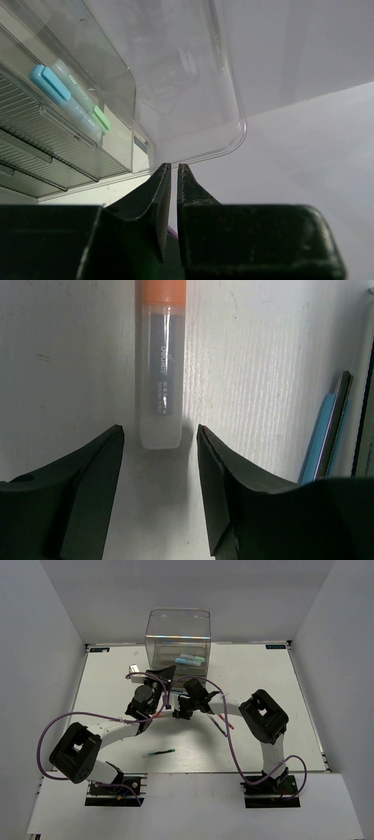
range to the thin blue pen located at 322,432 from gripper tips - 4.5 inches
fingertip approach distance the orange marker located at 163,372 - 0.9 inches
